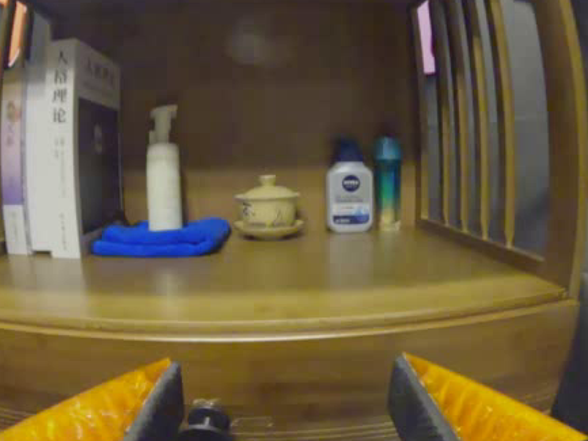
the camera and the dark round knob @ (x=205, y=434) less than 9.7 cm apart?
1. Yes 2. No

2

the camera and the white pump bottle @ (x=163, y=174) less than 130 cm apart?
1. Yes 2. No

1

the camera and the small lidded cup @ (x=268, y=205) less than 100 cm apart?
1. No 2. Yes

2

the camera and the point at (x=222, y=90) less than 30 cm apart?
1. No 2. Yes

1

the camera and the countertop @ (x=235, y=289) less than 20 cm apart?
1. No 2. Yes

1

